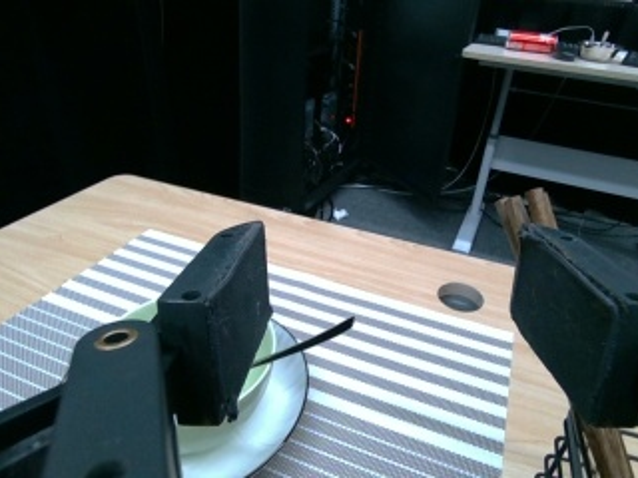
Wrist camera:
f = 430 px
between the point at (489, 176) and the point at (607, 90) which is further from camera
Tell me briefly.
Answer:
The point at (489, 176).
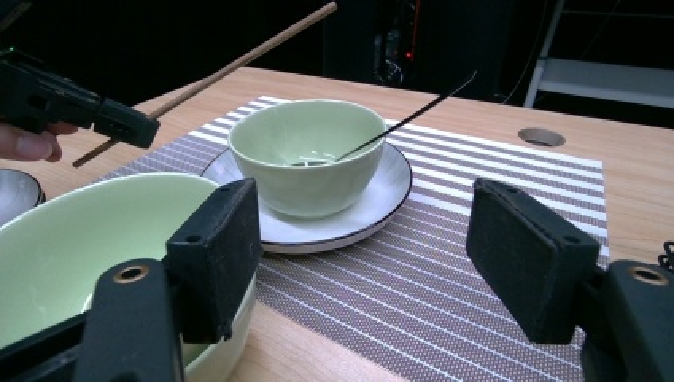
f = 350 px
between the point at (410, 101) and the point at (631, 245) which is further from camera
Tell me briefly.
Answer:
The point at (410, 101).
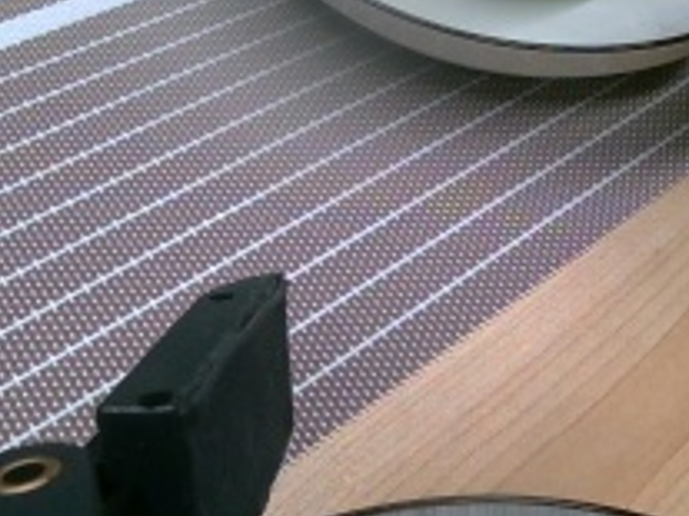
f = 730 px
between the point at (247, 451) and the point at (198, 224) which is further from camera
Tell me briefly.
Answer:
The point at (198, 224).
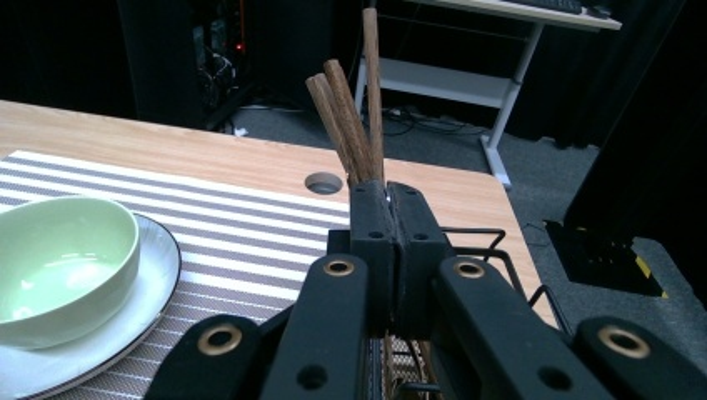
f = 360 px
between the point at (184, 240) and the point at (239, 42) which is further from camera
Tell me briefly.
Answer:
The point at (239, 42).
